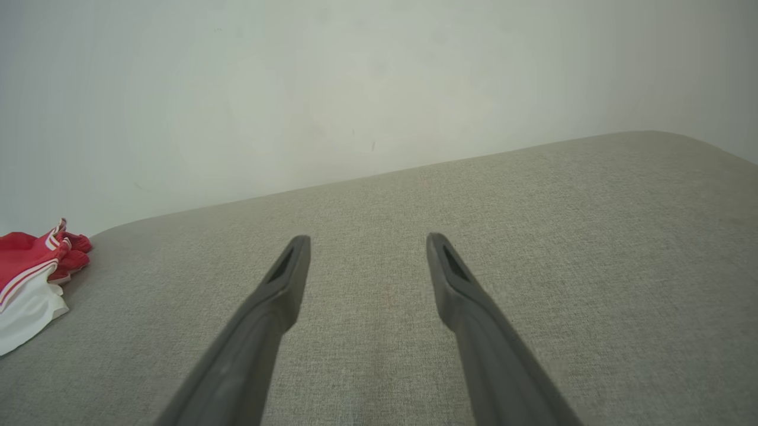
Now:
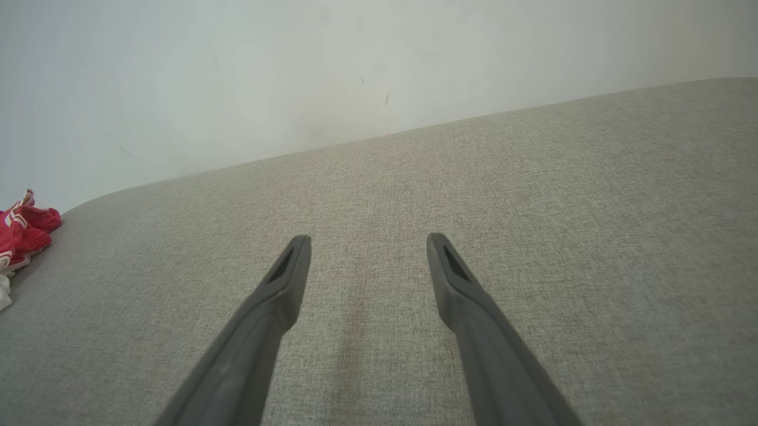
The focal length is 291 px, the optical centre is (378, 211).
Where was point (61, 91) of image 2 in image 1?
[87, 132]
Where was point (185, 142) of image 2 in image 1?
[197, 178]
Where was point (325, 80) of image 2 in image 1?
[323, 129]
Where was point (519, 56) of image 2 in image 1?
[478, 113]
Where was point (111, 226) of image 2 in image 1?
[147, 249]
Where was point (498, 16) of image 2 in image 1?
[460, 84]
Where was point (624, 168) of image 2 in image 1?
[534, 203]
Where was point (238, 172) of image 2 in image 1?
[253, 205]
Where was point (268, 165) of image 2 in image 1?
[278, 200]
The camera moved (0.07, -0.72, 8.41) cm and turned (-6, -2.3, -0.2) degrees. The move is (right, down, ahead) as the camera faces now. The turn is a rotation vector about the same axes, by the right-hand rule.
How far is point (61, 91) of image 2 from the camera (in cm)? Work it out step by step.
In image 1: (87, 132)
Lens distortion: too large to triangulate
Depth by eye ~ 50.9 cm
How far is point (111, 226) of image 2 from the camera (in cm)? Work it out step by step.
In image 1: (147, 249)
Lens distortion: too large to triangulate
Depth by eye ~ 30.6 cm
